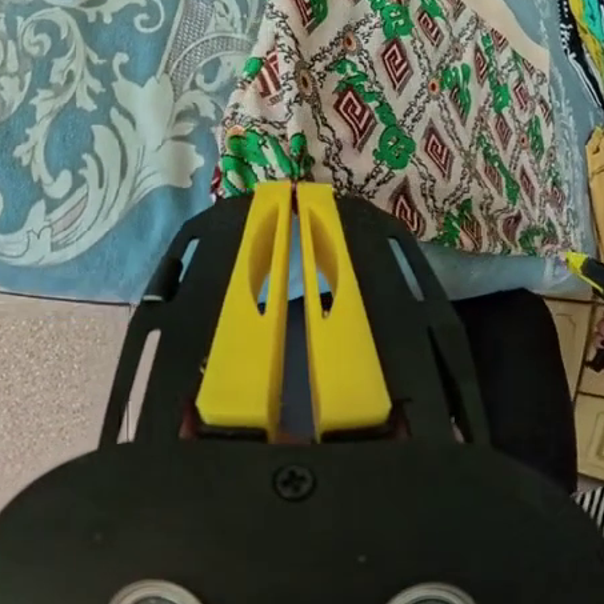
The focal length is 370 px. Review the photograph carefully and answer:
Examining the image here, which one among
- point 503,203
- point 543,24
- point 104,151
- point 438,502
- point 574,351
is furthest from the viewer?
point 574,351

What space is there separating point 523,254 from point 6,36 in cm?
68.0

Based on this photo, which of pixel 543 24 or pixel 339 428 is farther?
pixel 543 24

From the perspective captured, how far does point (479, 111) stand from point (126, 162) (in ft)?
1.544

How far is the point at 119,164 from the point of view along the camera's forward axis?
0.709 ft

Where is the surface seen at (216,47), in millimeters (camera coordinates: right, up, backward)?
(-68, 194, -240)

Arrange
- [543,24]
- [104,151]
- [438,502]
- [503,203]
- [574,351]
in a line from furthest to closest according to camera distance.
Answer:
[574,351]
[543,24]
[503,203]
[104,151]
[438,502]

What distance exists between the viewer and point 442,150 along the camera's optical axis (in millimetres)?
385

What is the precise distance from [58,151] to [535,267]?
714mm

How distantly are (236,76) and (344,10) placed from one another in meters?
0.143

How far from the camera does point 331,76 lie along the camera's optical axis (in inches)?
11.01

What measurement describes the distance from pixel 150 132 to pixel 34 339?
0.796 m

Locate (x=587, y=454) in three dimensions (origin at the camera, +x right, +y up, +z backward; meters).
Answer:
(1.422, -0.874, -1.561)

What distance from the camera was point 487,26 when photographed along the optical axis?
1.449ft

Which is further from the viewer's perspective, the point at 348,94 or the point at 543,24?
the point at 543,24

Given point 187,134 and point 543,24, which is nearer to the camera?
point 187,134

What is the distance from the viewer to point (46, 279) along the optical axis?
0.721 ft

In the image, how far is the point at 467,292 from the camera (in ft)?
1.676

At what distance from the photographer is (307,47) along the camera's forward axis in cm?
25.8

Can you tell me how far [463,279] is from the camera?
477 mm

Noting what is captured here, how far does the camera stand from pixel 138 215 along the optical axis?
23.0 cm

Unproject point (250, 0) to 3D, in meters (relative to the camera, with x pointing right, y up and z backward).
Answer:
(-0.044, 0.249, -0.243)

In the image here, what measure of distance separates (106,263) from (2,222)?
0.244ft
